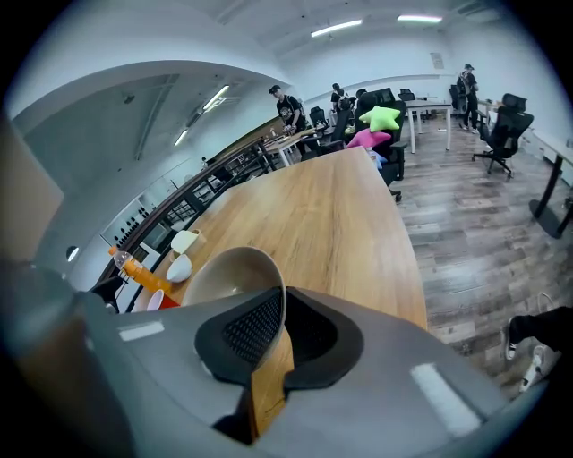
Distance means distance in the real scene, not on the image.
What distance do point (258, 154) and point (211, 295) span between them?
203.6cm

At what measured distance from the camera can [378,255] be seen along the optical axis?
7.56 inches

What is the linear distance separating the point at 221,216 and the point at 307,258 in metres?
0.531

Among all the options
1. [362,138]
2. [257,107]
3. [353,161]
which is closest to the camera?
[353,161]

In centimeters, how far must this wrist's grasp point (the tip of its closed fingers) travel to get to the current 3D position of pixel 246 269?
4.0

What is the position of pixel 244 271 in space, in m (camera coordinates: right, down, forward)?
(-0.042, 0.048, 0.129)

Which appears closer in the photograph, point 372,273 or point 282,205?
point 372,273

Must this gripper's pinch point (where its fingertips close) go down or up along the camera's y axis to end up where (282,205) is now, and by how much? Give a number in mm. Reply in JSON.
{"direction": "up", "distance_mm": 115}

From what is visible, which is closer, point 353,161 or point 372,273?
point 372,273

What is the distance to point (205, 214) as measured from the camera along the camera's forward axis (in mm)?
828

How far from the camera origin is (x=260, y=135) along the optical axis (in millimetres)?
4830

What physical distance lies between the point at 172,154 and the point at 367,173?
22.717 feet

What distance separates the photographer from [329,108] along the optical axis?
12.005 ft

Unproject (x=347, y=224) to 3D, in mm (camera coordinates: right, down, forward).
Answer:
(129, 3, 267)

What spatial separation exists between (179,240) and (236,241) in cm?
30.8

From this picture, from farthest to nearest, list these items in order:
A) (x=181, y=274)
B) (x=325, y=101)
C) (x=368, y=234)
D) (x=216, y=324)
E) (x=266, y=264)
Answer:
(x=325, y=101), (x=181, y=274), (x=368, y=234), (x=266, y=264), (x=216, y=324)

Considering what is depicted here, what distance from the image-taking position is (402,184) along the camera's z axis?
1257 mm

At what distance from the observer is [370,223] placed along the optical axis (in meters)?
0.245

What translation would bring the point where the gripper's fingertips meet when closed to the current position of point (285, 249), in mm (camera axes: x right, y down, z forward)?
(5, 3, 189)

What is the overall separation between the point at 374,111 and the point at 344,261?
1.334m

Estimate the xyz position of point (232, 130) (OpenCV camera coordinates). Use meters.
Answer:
(-2.170, -3.797, 4.619)

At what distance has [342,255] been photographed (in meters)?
0.223

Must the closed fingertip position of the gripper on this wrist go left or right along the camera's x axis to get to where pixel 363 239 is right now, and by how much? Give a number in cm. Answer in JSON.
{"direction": "right", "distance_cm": 14.8}

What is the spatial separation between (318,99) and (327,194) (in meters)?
5.247

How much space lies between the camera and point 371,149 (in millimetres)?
814

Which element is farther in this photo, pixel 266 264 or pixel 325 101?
pixel 325 101

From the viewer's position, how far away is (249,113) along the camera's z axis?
4.219 meters
